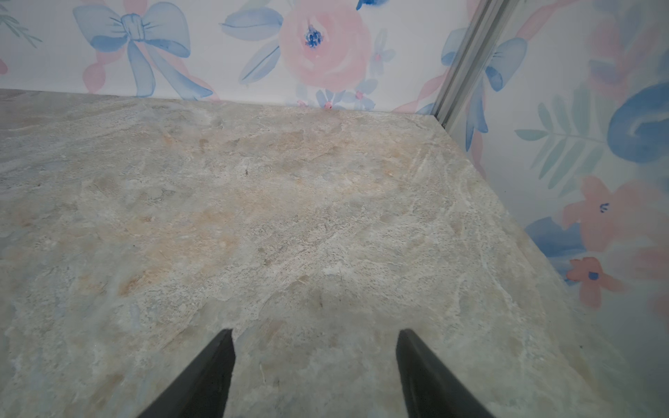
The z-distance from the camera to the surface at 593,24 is 246 millimetres.
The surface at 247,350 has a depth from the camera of 160 millimetres.
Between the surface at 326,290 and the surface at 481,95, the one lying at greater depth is the surface at 481,95.
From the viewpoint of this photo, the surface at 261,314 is 176 millimetres away.
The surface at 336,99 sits 429 millimetres from the camera.
